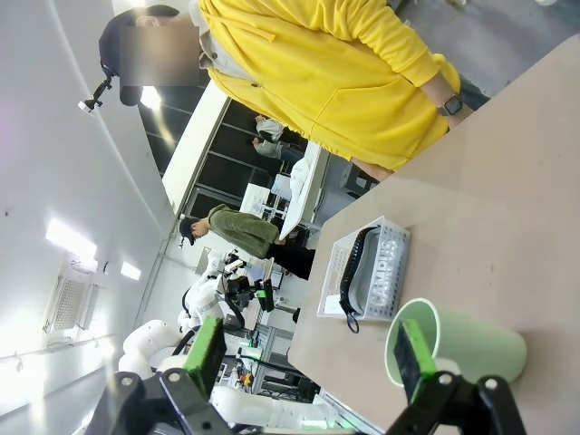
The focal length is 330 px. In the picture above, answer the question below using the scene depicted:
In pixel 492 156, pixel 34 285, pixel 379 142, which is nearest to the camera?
pixel 492 156

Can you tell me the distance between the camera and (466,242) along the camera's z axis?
0.508 m

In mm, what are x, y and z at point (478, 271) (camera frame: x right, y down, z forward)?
(305, 68, 456)

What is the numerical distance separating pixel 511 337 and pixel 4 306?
3521 mm

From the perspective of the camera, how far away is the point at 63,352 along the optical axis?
343.8 centimetres

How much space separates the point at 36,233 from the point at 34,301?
761 millimetres

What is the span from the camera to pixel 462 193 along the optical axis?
0.547 m

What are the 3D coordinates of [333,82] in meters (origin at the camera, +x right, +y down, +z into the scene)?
(0.105, -0.314, 0.662)

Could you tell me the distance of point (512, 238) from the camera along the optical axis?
386 mm

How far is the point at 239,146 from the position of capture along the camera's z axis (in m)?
5.109

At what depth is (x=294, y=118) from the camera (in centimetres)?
78.9

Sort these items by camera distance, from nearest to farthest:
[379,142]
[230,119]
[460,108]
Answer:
[460,108] < [379,142] < [230,119]

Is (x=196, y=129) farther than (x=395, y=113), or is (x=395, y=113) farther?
(x=196, y=129)

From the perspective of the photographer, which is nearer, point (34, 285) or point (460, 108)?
point (460, 108)

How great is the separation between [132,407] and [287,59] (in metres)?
0.692

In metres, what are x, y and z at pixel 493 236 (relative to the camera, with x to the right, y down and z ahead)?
(0.317, 0.012, 0.432)

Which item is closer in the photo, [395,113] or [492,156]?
[492,156]

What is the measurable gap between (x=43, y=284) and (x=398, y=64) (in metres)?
3.786

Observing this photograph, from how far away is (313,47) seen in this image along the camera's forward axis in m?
0.614

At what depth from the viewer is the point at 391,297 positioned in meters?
0.598

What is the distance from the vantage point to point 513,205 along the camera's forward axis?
396mm

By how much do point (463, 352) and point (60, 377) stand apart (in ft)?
15.714

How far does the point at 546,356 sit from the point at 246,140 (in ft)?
16.768
